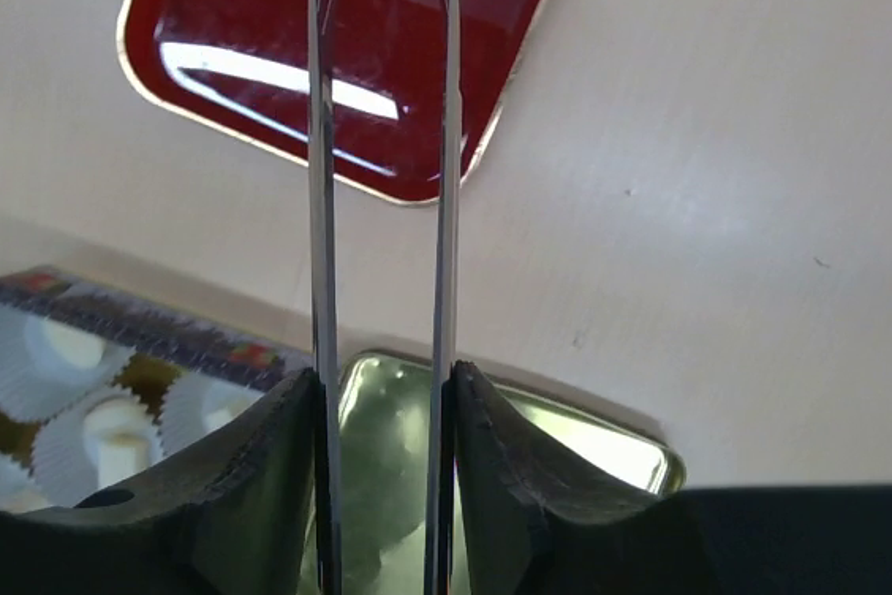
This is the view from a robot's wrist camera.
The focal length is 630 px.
**how much to nudge the hand left or right for the paper cup located at (34, 366)
In cm, please.**
left by 17.4

**lateral offset of the red tray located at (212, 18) from the gripper fingers in cm?**
left by 8.3

